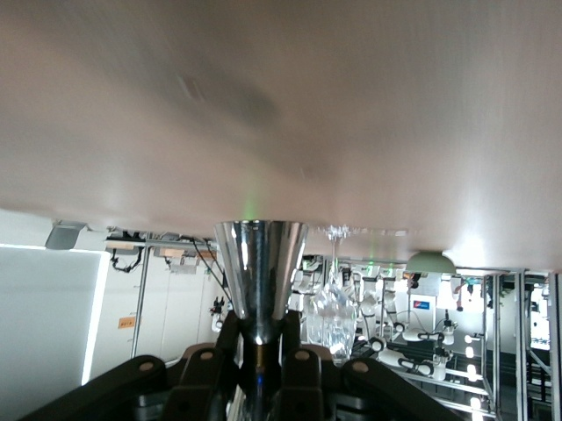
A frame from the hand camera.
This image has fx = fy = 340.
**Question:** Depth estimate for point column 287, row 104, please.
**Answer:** 5 inches

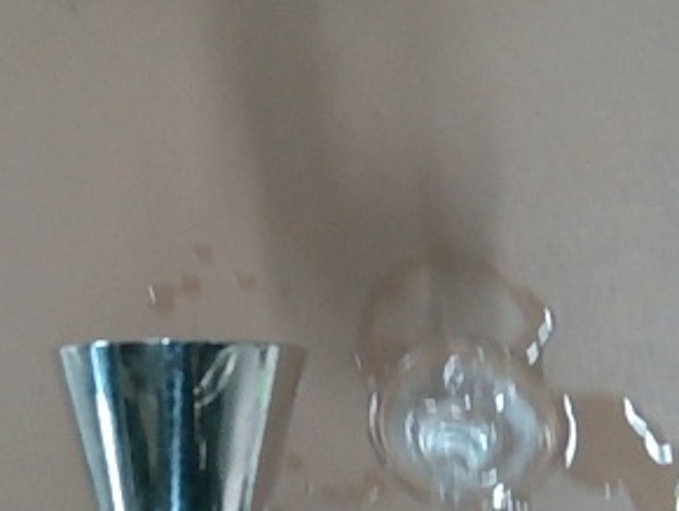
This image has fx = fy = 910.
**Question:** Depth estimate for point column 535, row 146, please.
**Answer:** 12 inches

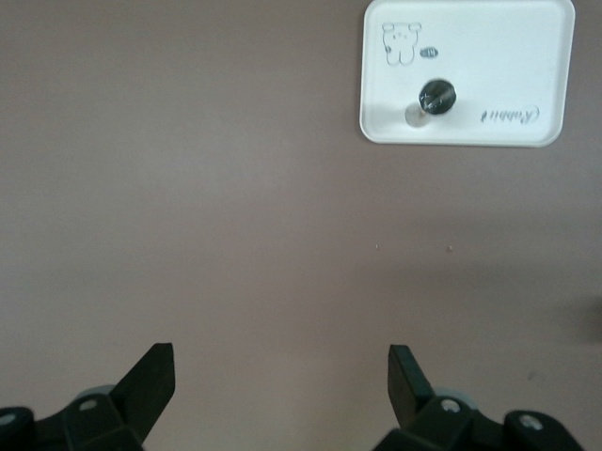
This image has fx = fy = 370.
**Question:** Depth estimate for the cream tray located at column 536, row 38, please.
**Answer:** 22 inches

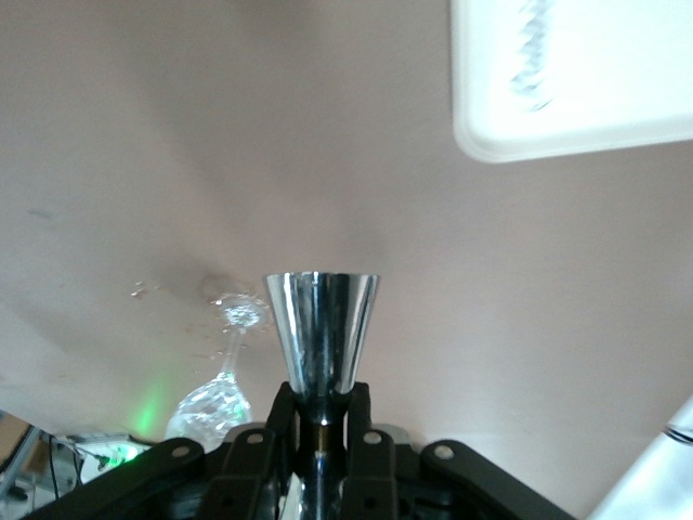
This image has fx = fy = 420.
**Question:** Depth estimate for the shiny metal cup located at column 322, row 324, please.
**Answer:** 5 inches

